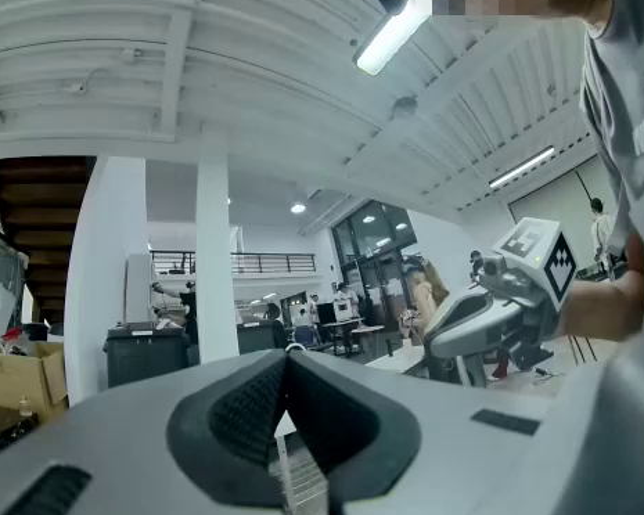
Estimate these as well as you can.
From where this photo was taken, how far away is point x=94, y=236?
Approximately 38.4 inches.
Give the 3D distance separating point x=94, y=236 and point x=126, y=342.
Straight line: 32.4 inches.
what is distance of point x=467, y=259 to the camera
Close to 178.1 inches.
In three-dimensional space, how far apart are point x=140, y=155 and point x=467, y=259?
Approximately 232.6 inches.
